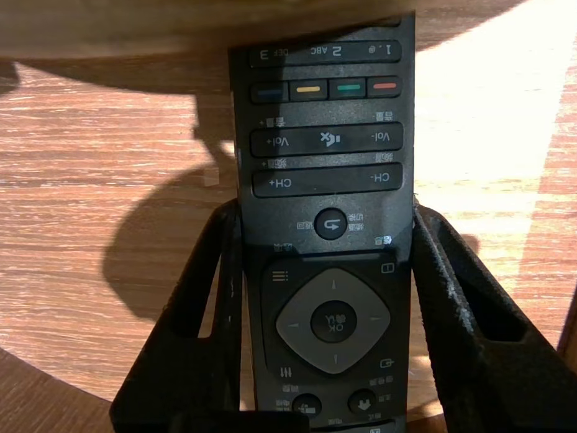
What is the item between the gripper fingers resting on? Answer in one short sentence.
The remote control is on a wood-grain surface.
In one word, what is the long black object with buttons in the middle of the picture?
Remote
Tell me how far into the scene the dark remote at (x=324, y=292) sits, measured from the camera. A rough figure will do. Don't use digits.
Three inches.
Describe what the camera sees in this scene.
A black remote control lies upside down from the camera's view on a surface with wood grain, between two dark gripper fingers. Bright light falls across parts of the surface, and shadows cover other parts. A blurry brownish object crosses the top edge of the picture.
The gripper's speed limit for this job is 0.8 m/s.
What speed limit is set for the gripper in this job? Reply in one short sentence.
The gripper's speed limit is 0.8 m/s.
